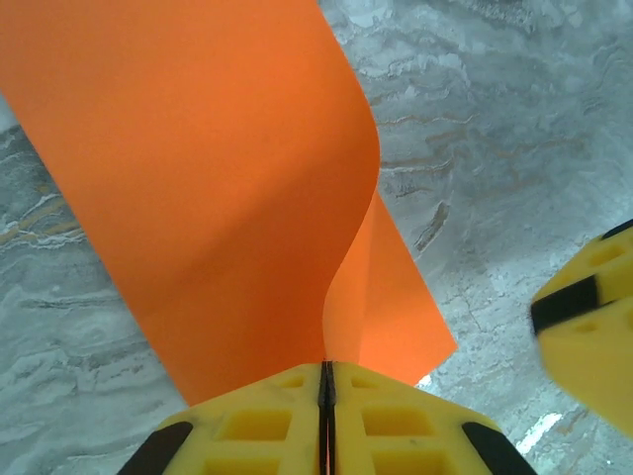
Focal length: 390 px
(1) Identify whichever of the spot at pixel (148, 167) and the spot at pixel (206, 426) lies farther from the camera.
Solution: The spot at pixel (148, 167)
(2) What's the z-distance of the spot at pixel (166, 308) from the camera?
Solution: 11.8 centimeters
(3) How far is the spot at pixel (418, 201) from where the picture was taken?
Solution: 15.7 centimeters
